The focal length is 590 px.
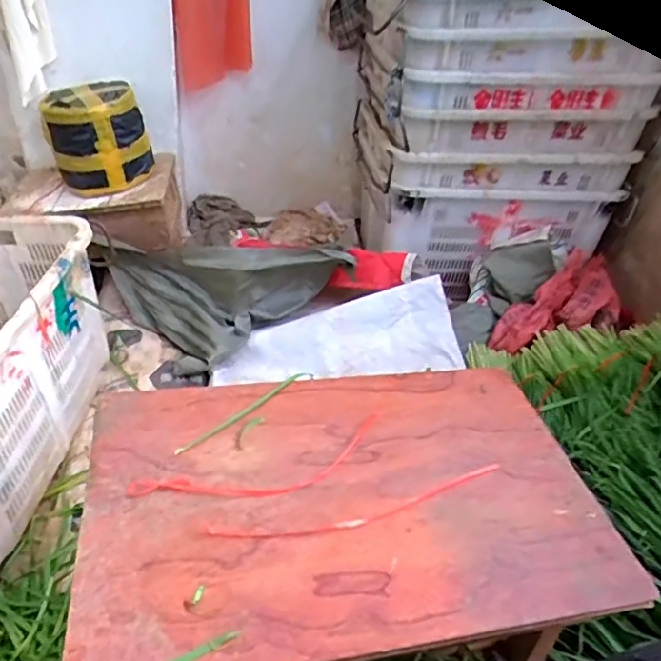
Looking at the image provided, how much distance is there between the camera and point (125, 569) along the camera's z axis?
59.3 centimetres

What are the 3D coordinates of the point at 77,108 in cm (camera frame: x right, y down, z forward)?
(-62.1, -54.6, 143.8)

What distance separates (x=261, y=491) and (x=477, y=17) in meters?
1.42

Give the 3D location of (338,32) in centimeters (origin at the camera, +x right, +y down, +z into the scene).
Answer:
(2.6, -95.6, 188.1)

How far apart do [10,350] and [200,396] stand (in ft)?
1.26

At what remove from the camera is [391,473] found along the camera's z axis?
2.388ft

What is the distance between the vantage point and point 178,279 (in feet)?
5.18

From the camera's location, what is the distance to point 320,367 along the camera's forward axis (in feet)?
4.67

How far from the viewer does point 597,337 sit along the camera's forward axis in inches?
58.11

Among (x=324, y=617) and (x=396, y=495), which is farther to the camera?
(x=396, y=495)

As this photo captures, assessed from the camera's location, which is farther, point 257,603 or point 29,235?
point 29,235

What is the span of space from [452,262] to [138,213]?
3.056 ft

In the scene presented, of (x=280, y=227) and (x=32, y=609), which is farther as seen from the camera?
(x=280, y=227)

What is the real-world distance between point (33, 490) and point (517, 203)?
4.741 ft

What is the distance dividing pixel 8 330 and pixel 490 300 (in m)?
1.20

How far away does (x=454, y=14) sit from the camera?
4.770ft

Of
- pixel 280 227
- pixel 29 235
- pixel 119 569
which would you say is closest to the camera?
pixel 119 569

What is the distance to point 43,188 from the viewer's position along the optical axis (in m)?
1.60

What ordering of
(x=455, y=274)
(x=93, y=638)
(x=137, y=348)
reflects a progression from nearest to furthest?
(x=93, y=638), (x=137, y=348), (x=455, y=274)

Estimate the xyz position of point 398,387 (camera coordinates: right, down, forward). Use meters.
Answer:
(0.104, 0.086, 0.891)

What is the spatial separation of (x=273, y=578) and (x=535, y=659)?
0.41m

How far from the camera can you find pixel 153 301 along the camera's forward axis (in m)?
1.52

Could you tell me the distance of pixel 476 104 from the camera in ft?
5.27
